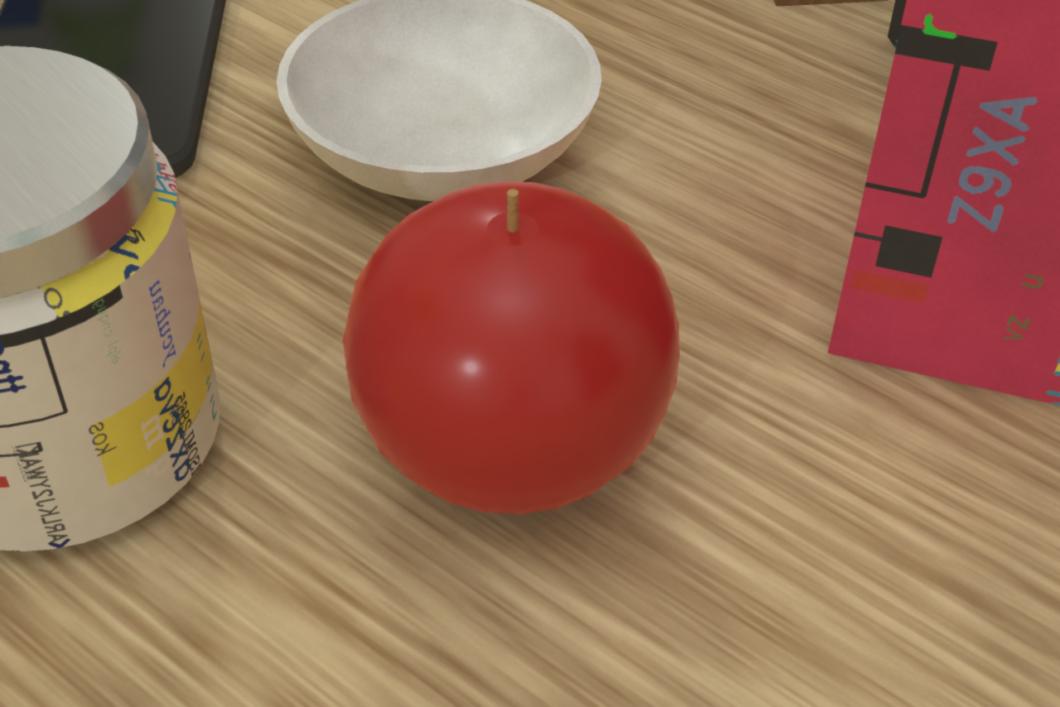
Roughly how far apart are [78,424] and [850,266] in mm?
196

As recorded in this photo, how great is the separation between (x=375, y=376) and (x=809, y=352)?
0.449 feet

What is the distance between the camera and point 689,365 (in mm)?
397

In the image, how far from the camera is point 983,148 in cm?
34.1

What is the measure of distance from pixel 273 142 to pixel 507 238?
0.560 feet

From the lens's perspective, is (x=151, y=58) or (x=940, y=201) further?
(x=151, y=58)

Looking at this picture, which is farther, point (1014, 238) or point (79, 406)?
point (1014, 238)

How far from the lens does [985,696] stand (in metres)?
0.324

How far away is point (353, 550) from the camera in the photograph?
351mm

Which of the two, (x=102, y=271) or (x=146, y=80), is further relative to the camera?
(x=146, y=80)

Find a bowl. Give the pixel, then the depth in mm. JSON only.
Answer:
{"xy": [439, 92], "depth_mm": 479}

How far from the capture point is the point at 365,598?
1.118ft

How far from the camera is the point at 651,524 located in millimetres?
358

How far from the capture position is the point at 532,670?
1.075 feet

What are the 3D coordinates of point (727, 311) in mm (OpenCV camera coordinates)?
(56, -12, 412)

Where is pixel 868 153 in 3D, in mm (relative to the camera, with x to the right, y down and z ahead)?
(109, -64, 466)

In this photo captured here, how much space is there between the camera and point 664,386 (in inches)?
13.04

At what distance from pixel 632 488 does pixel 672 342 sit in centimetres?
4.9
